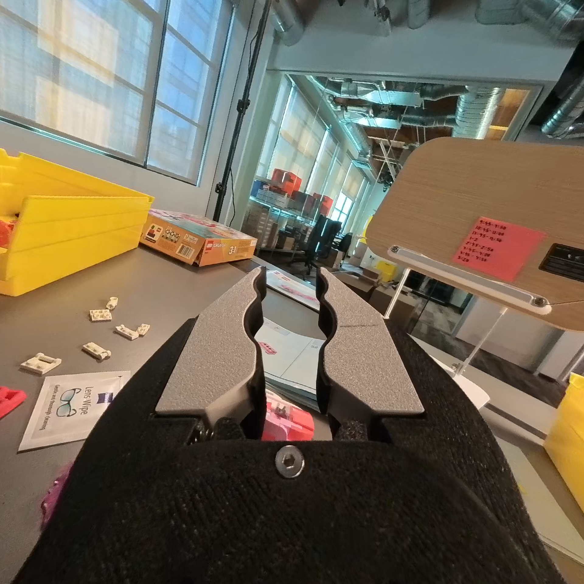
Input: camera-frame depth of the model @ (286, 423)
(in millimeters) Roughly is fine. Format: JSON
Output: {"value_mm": 164}
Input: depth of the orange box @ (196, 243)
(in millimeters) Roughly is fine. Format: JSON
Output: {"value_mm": 472}
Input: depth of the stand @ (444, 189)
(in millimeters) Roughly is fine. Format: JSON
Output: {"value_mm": 409}
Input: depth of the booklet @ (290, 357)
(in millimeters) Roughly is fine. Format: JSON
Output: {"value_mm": 298}
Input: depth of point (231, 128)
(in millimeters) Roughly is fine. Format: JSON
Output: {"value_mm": 3314}
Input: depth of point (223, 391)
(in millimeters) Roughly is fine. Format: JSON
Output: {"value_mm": 68}
